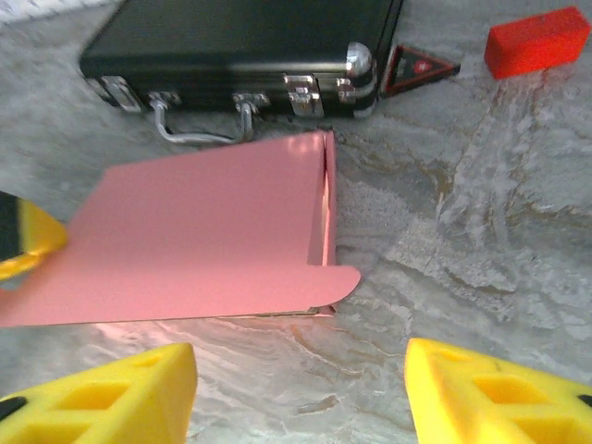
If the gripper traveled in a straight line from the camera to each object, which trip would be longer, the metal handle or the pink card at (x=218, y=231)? The metal handle.
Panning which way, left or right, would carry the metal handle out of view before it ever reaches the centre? Right.
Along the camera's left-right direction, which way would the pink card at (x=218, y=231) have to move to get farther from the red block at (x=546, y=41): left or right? Left.
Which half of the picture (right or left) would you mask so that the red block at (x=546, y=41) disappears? Right.
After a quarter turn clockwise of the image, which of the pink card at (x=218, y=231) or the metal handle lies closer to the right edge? The metal handle.
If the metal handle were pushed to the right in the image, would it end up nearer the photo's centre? Yes.
